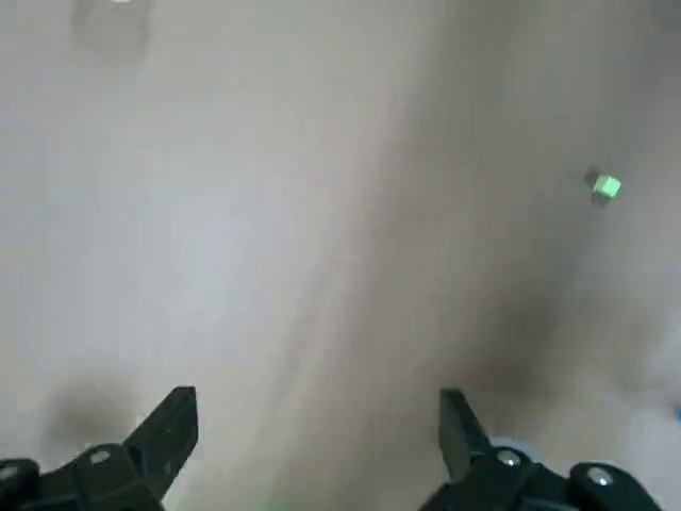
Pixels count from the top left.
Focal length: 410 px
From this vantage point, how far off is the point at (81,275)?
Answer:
0.57 m
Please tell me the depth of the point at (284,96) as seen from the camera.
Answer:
0.54 m
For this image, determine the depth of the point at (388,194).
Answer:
0.57 m
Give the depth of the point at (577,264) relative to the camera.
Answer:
0.59 m
